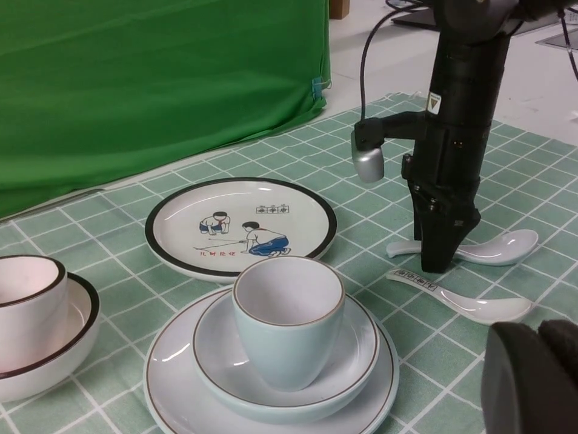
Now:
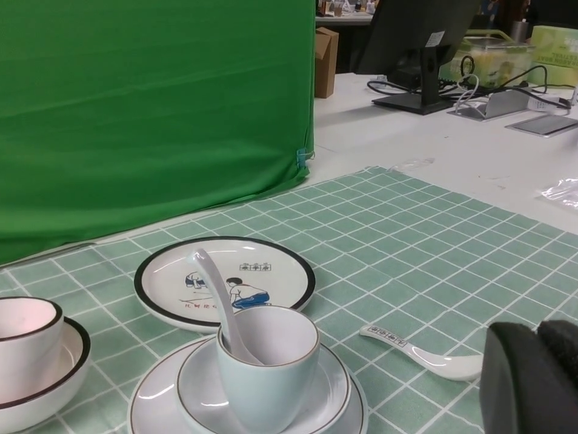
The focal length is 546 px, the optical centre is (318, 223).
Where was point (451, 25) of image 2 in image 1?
out of view
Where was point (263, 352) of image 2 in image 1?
[284, 308]
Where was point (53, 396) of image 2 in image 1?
[63, 359]
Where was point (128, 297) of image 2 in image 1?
[140, 246]
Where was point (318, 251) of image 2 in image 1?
[338, 189]
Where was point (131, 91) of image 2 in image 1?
[128, 21]
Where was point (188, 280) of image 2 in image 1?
[202, 226]
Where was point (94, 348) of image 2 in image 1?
[105, 305]
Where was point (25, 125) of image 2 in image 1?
[16, 64]
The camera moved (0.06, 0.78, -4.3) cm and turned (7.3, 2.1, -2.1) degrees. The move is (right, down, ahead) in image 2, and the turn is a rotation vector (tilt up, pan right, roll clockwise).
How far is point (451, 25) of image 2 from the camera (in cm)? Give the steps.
Match in image 1: out of view, so can't triangulate
Depth ≈ 165.9 cm
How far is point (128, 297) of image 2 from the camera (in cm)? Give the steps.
Match in image 1: (140, 246)
Lens distortion: small
With the camera's turn undone = (140, 246) rotated by (-7.3, -2.1, 2.1) degrees = (113, 310)
Shift in x = 113 - 128 = -15 px
Pixels from centre = 113 - 318 = -205 px
Depth = (focal length · move right - pixels from centre · move ahead) / shift = (546 · 0.06 - (-205) · (-4.3)) / (-15) = (32.76 - 881.5) / (-15) = -848.74 / (-15) = 56.6 cm
